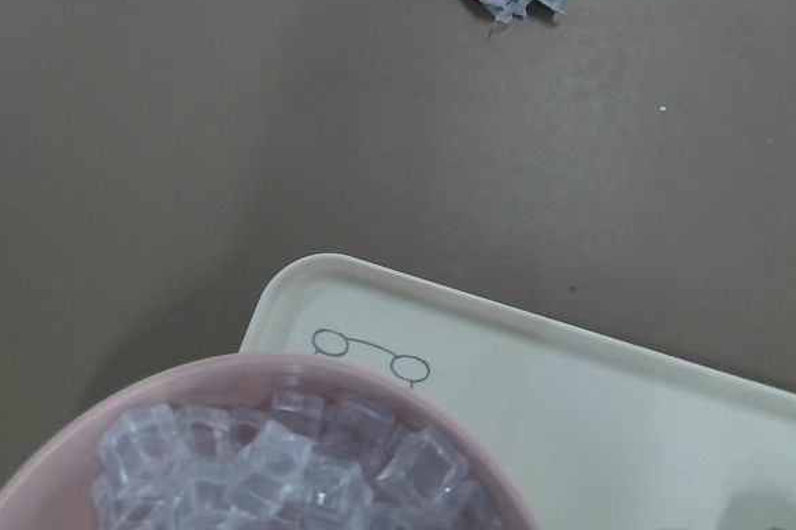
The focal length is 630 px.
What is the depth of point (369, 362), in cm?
31.5
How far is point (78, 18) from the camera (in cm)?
37.9
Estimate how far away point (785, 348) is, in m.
0.324
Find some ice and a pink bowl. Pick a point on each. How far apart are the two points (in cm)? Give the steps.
Ice: pixel (424, 469), depth ≈ 22.3 cm
Pink bowl: pixel (47, 495), depth ≈ 21.4 cm
Difference across the image ≈ 12.8 cm
Depth difference = 22.3 − 21.4 = 0.9 cm
Total distance = √(difference across the image² + depth difference²) = √(12.8² + 0.9²) = 12.8 cm
